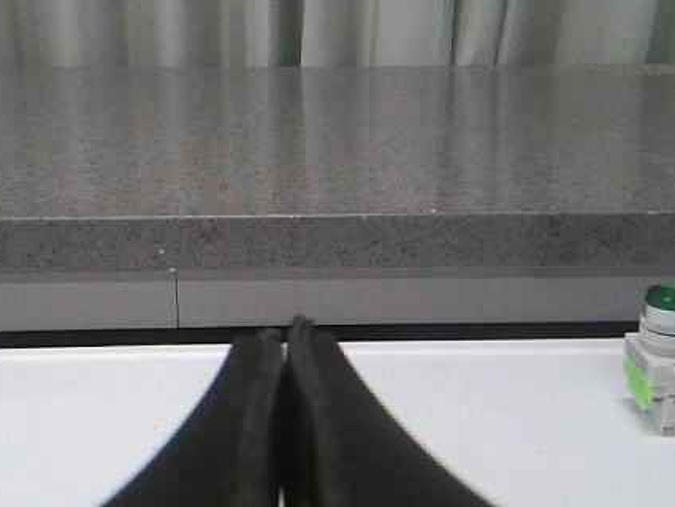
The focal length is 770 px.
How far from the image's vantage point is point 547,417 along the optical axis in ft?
1.562

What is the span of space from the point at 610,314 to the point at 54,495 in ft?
1.251

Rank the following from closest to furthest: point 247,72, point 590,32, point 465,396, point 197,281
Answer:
point 465,396
point 197,281
point 247,72
point 590,32

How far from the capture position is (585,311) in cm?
56.2

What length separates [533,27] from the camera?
113.7 centimetres

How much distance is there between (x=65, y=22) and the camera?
1.054 meters

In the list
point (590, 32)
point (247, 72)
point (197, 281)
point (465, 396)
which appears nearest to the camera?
point (465, 396)

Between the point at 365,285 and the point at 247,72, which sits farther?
the point at 247,72

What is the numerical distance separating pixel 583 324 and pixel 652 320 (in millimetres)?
117

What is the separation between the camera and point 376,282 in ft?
1.797

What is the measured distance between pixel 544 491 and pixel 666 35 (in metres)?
0.982

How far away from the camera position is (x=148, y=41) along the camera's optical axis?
43.06 inches

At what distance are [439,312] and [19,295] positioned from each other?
294 millimetres

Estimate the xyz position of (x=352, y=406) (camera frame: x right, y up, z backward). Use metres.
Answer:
(0.002, -0.019, -0.097)

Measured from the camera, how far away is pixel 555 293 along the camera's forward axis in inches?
21.82

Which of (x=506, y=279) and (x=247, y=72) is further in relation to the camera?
(x=247, y=72)

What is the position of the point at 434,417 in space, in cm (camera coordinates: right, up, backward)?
(5.7, -9.7, -47.4)

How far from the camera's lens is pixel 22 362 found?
518 millimetres

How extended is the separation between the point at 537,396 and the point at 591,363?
0.197ft

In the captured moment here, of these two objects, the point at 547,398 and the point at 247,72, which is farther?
the point at 247,72

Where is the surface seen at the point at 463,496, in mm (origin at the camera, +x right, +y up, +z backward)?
(12, -23, -77)

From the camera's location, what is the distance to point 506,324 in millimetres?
569

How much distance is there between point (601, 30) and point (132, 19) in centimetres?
68.8
